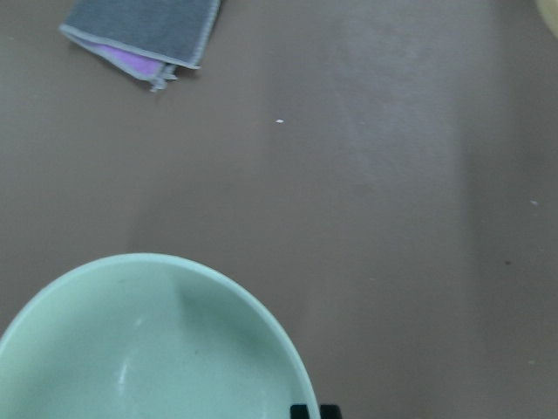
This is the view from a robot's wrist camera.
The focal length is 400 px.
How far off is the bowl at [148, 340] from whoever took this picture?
212 millimetres.

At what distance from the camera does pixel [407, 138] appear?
287 millimetres.

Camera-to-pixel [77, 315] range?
194 millimetres.

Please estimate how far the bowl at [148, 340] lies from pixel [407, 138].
213 millimetres.

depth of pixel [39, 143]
345 millimetres.

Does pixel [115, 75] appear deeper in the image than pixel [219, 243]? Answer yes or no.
Yes.

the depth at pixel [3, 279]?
324 millimetres.

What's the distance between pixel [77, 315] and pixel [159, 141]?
167 millimetres.

